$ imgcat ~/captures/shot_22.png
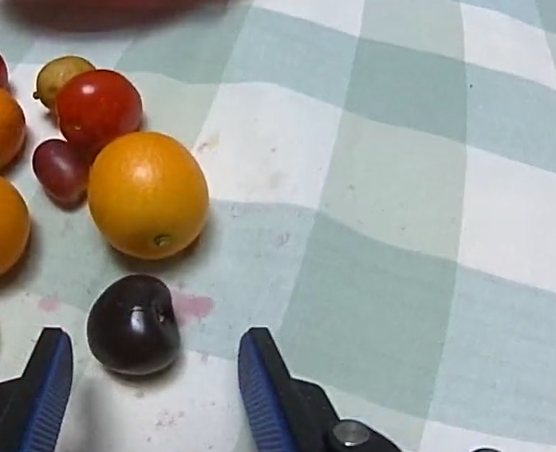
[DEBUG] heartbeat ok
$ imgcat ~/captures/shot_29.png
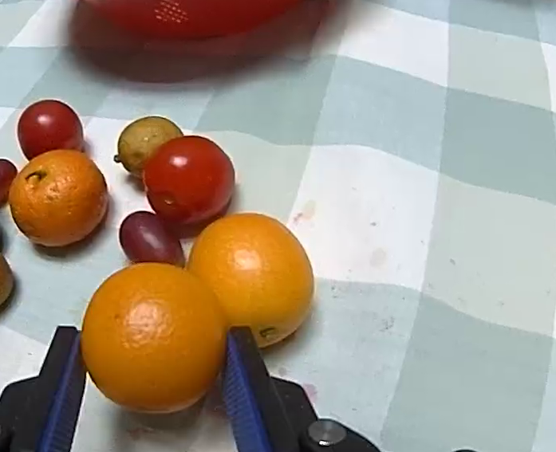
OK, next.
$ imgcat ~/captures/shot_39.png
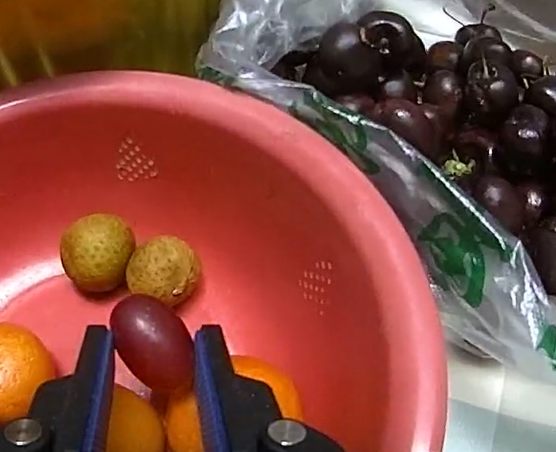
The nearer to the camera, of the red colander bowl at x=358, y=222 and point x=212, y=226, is the red colander bowl at x=358, y=222.
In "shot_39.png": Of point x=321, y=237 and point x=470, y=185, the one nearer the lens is point x=321, y=237.
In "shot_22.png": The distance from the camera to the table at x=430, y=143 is nineteen centimetres.
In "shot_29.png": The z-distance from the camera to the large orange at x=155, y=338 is ten centimetres.
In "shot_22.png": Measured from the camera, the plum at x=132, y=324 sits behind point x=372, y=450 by five centimetres.
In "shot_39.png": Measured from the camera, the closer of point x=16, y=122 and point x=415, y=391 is point x=415, y=391.
